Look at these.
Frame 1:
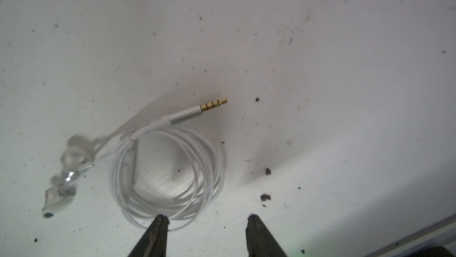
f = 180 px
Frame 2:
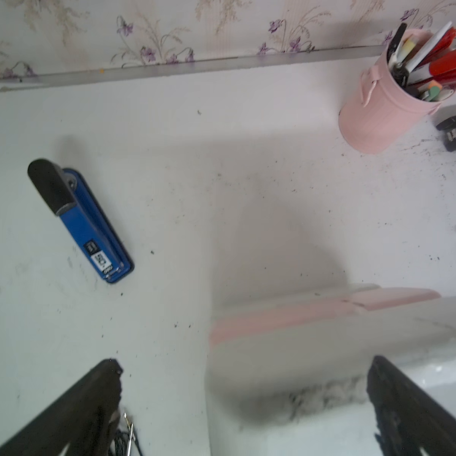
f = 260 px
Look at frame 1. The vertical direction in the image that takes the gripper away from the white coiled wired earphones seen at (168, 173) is down.
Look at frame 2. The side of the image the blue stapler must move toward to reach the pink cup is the right.
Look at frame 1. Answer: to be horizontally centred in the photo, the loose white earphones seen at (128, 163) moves right.
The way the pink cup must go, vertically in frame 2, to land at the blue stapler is down.
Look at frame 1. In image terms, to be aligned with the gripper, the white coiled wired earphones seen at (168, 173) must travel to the right.
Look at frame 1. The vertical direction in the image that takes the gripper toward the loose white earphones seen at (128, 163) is up.
